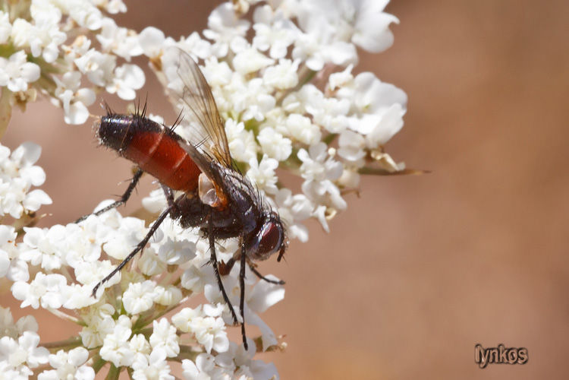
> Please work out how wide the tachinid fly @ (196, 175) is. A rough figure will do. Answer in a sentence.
That'd be about 7 millimeters.
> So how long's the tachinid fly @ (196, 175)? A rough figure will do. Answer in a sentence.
My estimate is 13 millimeters.
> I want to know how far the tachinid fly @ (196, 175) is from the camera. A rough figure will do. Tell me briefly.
Roughly 42 millimeters.
